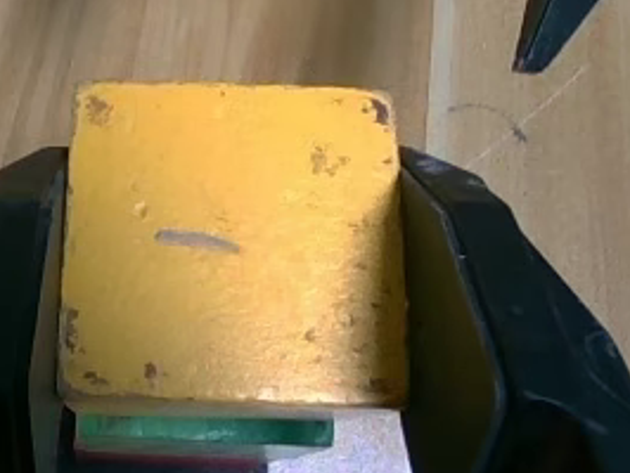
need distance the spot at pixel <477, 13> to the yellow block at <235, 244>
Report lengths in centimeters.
I'd say 18.8 cm.

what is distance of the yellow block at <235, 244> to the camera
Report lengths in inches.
Roughly 4.0 in from the viewpoint.

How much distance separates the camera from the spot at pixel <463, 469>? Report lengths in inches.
Depth: 3.5 in.

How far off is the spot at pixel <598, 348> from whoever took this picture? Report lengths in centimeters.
I'd estimate 8.8 cm.

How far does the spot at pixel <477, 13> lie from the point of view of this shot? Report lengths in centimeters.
27.0 cm from the camera.

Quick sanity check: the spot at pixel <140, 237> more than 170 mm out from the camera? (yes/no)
no

